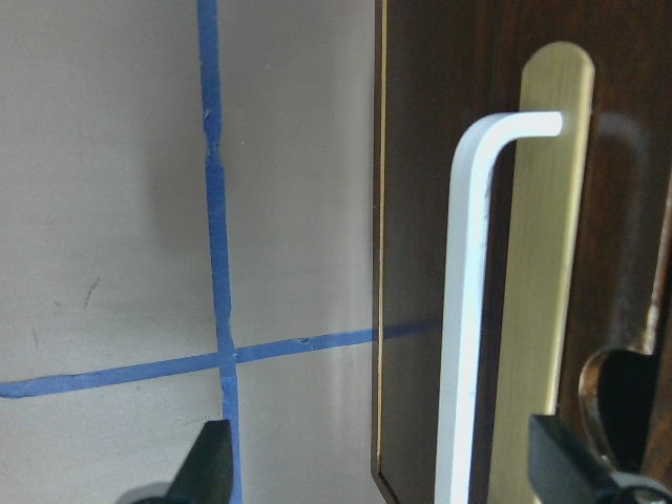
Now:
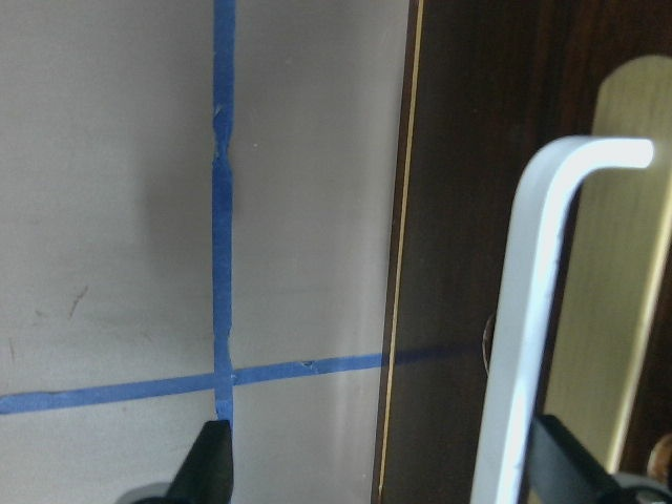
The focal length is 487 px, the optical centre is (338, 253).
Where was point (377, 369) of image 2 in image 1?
[368, 343]
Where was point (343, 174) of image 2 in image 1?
[325, 166]
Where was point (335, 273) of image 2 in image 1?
[323, 256]
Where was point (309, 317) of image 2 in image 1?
[301, 298]
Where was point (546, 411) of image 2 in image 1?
[499, 355]
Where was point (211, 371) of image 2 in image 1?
[215, 350]
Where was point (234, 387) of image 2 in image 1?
[237, 365]
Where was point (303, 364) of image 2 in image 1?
[300, 342]
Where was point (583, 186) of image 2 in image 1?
[514, 156]
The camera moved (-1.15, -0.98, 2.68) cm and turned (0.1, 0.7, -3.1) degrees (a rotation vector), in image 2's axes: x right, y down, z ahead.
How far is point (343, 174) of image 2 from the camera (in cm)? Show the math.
Match in image 1: (325, 166)
Lens distortion: small
With the camera's turn undone = (325, 166) rotated by (-0.1, -0.7, 3.1) degrees = (324, 166)
Parallax in x = 324 - 343 = -19 px
Pixels from centre = 324 - 338 = -14 px
Depth = (focal length × move right - pixels from centre × move ahead) / parallax = (487 × (-1.15) - (-14) × 2.68) / (-19) = (-560.05 - (-37.52)) / (-19) = -522.53 / (-19) = 27.5 cm
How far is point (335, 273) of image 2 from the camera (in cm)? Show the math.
Match in image 1: (323, 256)
Lens distortion: small
With the camera's turn undone = (323, 256) rotated by (-0.1, -0.7, 3.1) degrees = (317, 256)
Parallax in x = 317 - 335 = -18 px
Pixels from centre = 317 - 338 = -21 px
Depth = (focal length × move right - pixels from centre × move ahead) / parallax = (487 × (-1.15) - (-21) × 2.68) / (-18) = (-560.05 - (-56.28)) / (-18) = -503.77 / (-18) = 28.0 cm
